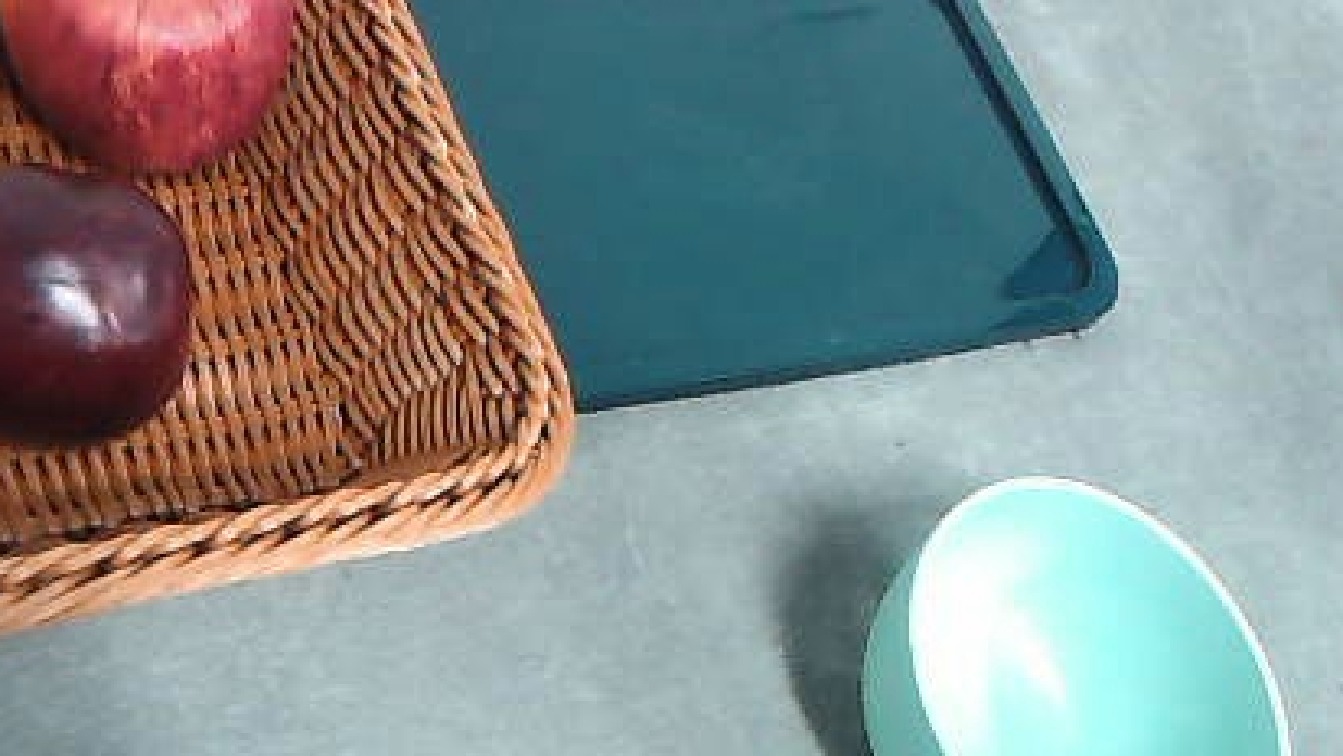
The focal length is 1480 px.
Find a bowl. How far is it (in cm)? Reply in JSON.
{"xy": [1080, 695], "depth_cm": 45.6}
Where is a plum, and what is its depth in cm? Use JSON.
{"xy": [44, 301], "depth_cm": 30.3}
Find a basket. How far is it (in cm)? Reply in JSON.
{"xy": [431, 219], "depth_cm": 36.4}
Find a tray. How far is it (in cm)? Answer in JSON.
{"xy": [738, 164], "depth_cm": 49.2}
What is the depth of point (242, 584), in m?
0.366
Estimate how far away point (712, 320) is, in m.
0.458
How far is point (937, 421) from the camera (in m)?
0.484
